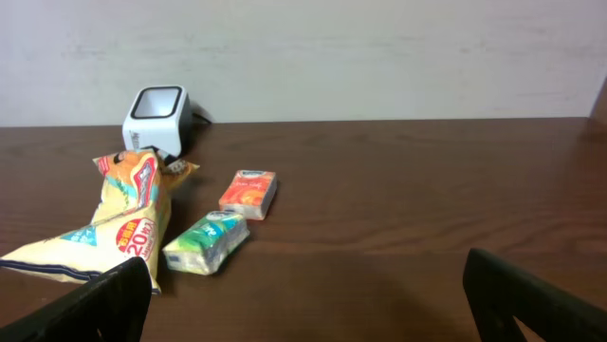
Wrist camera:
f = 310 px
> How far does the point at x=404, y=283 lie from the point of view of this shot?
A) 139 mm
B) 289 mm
B
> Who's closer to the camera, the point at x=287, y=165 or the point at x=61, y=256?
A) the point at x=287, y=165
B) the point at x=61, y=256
B
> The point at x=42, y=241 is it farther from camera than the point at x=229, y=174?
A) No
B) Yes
A
